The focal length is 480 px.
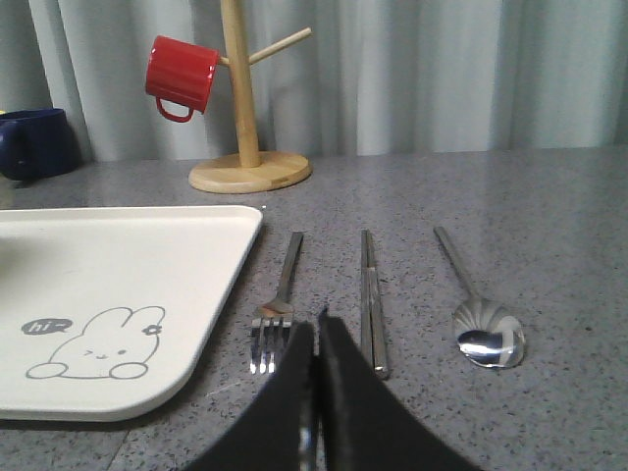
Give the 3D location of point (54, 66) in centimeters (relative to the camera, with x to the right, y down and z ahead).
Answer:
(-35.3, -21.7, 67.1)

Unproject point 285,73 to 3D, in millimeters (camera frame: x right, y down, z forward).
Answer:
(-34, -197, 630)

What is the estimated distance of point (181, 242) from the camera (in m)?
0.419

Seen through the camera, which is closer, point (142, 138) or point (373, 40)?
point (373, 40)

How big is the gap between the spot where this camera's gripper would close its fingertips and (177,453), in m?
0.134

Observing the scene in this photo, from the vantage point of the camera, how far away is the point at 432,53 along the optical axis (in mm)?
626

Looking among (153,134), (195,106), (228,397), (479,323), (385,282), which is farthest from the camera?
(153,134)

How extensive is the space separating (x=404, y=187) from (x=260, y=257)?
0.689 feet

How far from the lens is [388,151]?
2.163ft

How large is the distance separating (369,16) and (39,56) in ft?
1.566

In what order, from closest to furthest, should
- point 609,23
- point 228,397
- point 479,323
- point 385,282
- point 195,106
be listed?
point 228,397 → point 479,323 → point 385,282 → point 195,106 → point 609,23

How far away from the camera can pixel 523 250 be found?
1.233 feet

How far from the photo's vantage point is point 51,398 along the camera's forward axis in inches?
9.75

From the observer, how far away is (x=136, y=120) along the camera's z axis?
0.698 metres

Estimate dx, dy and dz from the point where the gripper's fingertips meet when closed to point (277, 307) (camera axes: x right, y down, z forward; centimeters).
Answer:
(-2.3, 1.8, 17.1)

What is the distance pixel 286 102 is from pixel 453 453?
617 mm

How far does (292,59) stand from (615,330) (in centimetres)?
48.0

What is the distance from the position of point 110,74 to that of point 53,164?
14.6 cm

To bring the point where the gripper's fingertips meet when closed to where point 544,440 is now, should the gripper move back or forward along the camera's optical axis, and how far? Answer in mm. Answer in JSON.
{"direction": "forward", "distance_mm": 94}

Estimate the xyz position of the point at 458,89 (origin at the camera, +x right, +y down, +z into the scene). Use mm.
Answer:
(192, -175, 632)

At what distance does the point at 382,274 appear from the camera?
35.4 centimetres

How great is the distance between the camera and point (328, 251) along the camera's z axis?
0.393 m

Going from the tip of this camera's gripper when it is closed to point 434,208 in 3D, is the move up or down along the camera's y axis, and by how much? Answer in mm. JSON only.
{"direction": "up", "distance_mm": 47}

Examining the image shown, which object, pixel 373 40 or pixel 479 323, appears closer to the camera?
pixel 479 323

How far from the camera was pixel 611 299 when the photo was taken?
0.308 metres

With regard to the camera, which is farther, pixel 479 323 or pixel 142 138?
pixel 142 138

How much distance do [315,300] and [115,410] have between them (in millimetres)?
142
